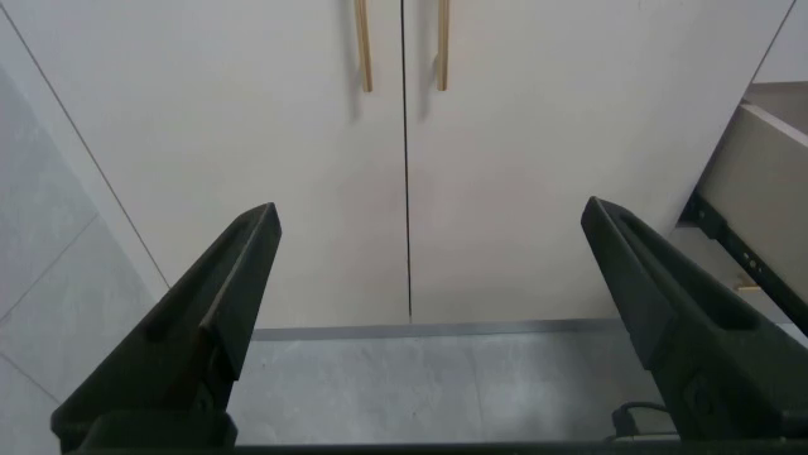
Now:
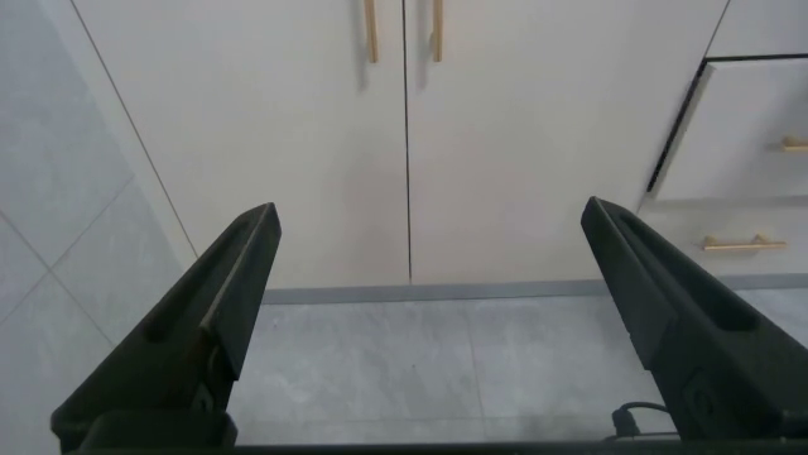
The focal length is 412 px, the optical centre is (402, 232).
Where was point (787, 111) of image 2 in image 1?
out of view
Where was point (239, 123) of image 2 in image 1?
[214, 156]
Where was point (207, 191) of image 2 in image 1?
[182, 229]
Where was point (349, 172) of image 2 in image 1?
[341, 209]
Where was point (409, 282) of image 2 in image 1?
[409, 321]
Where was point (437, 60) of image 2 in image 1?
[442, 88]
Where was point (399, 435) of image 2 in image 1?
out of view
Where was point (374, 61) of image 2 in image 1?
[369, 90]
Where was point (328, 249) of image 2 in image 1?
[320, 288]
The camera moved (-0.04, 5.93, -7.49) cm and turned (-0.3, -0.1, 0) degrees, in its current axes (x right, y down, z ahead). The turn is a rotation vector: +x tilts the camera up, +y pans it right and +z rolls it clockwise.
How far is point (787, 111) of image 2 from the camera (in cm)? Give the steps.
In image 1: out of view, so can't triangulate
Estimated depth ≈ 62.3 cm
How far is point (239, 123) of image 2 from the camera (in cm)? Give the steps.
In image 1: (214, 156)
Lens distortion: small
With the camera's turn undone = (214, 156) rotated by (0.3, 0.1, 0) degrees = (215, 154)
Shift in y = 154 - 123 = 31 px
Pixels from centre = 154 - 232 = -78 px
Depth = (focal length × move down - pixels from centre × move ahead) / shift = (412 × 5.93 - (-78) × (-7.49)) / 31 = (2443.16 - 584.22) / 31 = 1858.94 / 31 = 60.0 cm
